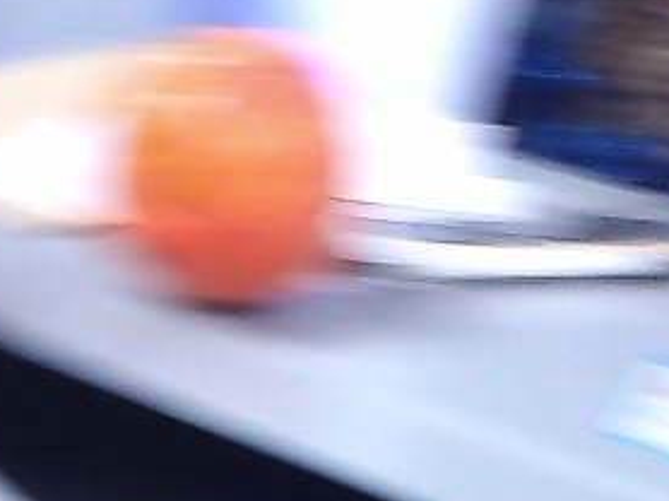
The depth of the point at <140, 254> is 0.319 m.
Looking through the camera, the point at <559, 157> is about 0.664 m away.
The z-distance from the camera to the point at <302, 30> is 0.941 m.
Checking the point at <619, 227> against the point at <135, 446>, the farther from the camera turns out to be the point at <619, 227>.
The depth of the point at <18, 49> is 0.757 m.
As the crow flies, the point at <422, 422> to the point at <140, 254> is 0.096 m.
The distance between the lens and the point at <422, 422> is 0.286 m.
